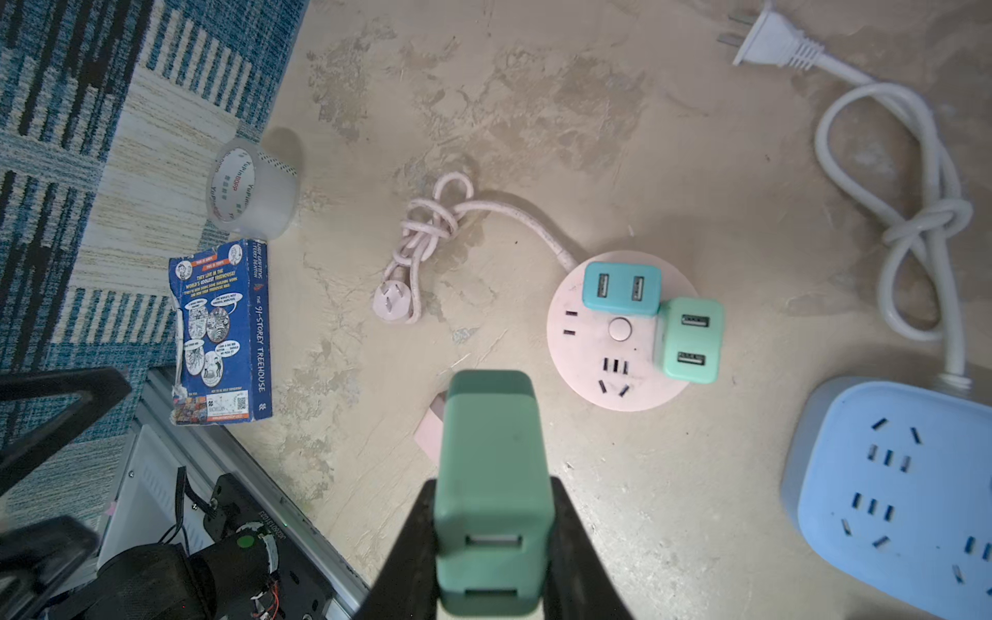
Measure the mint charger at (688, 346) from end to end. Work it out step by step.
Physical size ≈ 3.9 cm
Endpoints: (686, 381), (693, 299)
Size in the image = √((693 - 686)² + (381 - 299)²) = 82 px
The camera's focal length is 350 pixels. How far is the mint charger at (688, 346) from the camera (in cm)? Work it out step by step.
Depth = focal length × physical size / size in the image = 350 × 3.9 / 82 = 16.6 cm
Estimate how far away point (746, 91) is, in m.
0.24
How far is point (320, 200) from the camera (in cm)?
39.3
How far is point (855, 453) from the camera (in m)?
0.18
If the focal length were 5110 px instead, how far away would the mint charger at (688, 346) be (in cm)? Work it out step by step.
Depth = focal length × physical size / size in the image = 5110 × 3.9 / 82 = 243.0 cm
